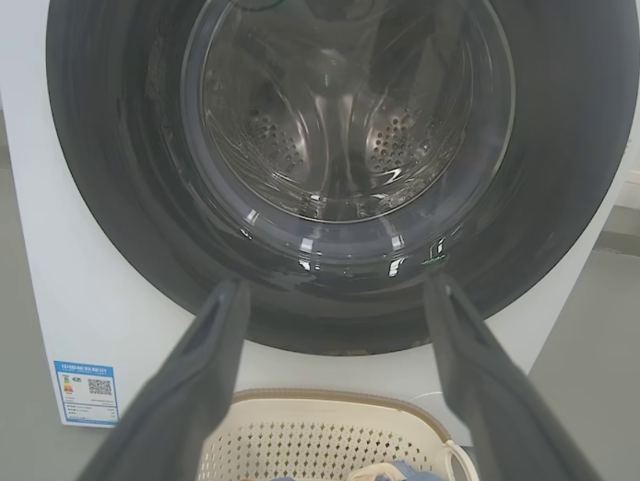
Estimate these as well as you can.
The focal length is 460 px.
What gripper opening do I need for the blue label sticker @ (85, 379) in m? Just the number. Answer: 0.07
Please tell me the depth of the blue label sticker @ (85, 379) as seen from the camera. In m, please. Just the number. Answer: 0.54
